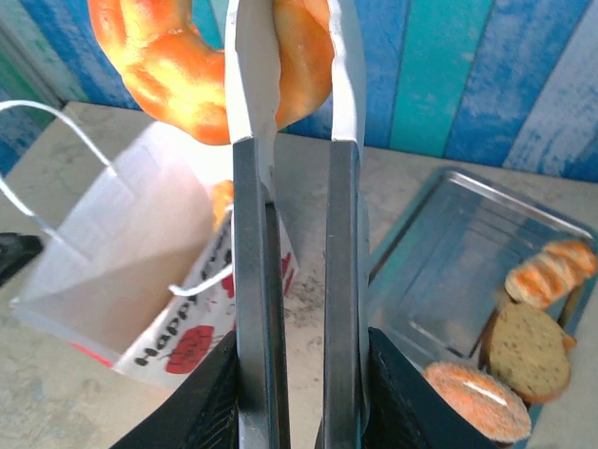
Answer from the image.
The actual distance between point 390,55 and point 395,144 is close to 169 millimeters.
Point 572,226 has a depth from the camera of 538 millimeters.
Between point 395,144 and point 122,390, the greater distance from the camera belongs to point 395,144.
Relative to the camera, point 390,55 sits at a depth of 523 millimeters.
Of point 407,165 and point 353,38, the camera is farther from point 407,165.
